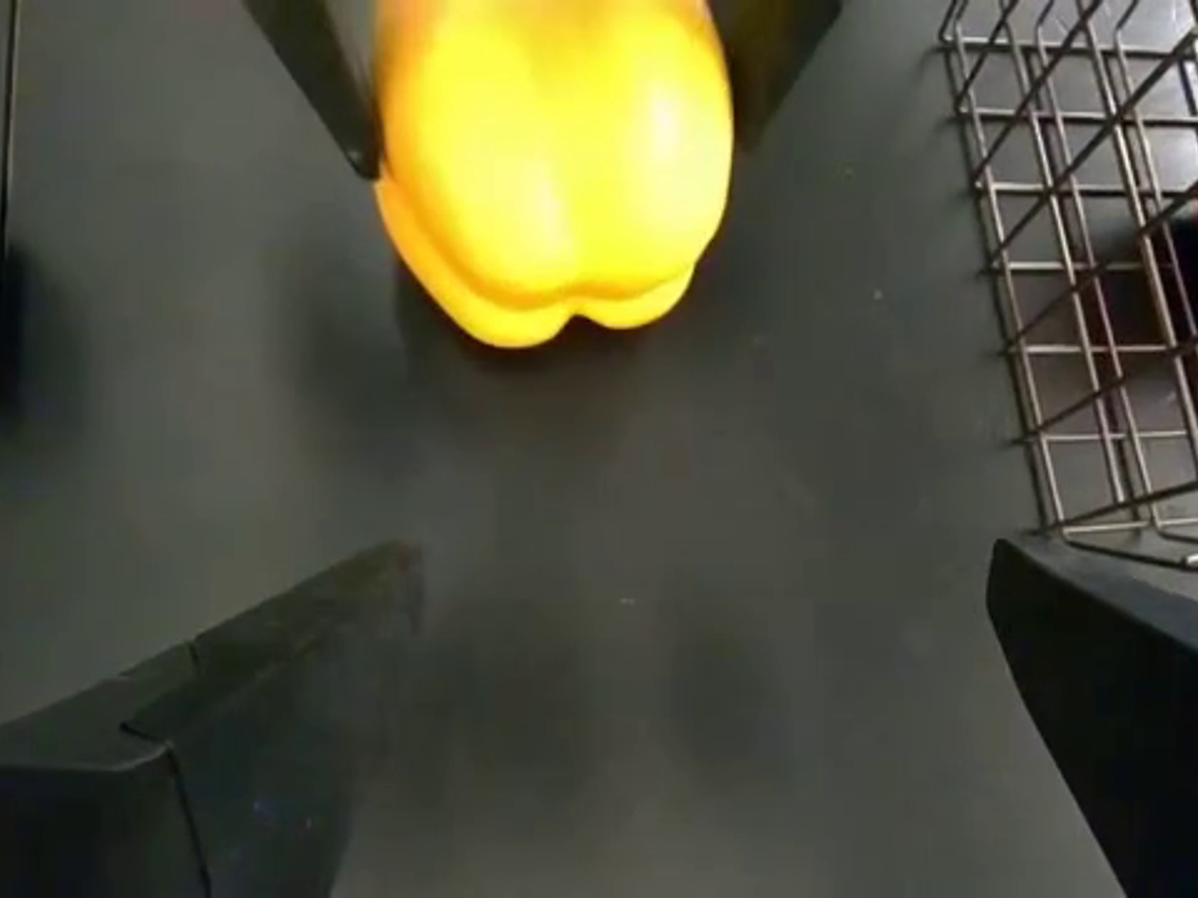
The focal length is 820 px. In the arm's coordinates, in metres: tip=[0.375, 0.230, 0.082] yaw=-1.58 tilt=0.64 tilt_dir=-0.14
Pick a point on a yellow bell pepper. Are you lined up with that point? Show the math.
Yellow bell pepper: pixel (550, 98)
Spot straight below the gripper: (660, 629)
Offset right in the image: about -0.028 m
Offset up in the image: about 0.090 m
Image right, in the arm's axes = (cos(yaw), sin(yaw)) = (cos(-1.58), sin(-1.58)) = (-0.009, -1.000)
Image up, in the arm's axes = (-sin(yaw), cos(yaw)) = (1.000, -0.009)
Move = offset right * image right + offset up * image up = -0.028 * (-0.009, -1.000) + 0.090 * (1.000, -0.009) = (0.090, 0.027) m
New position = tip + move = (0.375, 0.230) + (0.090, 0.027) = (0.465, 0.257) m
Distance to move = sqrt(0.090^2 + 0.027^2) = 0.094 m
Lined up (within 0.02 m)? 0.094 >= 0.02, so no
